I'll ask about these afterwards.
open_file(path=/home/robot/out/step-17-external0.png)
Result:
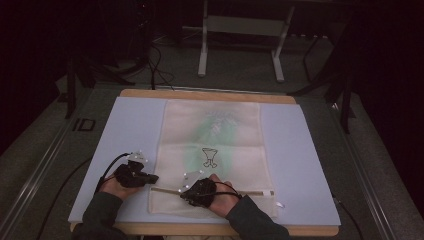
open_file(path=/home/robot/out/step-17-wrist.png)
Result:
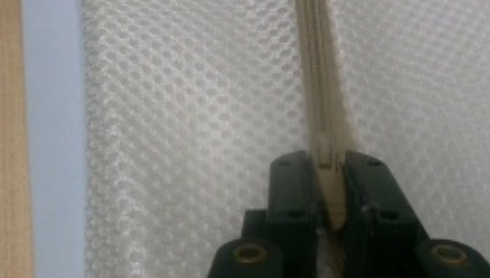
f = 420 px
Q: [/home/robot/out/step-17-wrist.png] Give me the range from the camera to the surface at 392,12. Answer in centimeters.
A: 14.2 cm
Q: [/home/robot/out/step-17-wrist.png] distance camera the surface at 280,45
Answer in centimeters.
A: 12.8 cm
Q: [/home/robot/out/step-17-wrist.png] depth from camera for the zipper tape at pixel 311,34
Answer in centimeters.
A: 13.0 cm
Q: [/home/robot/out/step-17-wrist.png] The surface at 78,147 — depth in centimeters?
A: 12.9 cm
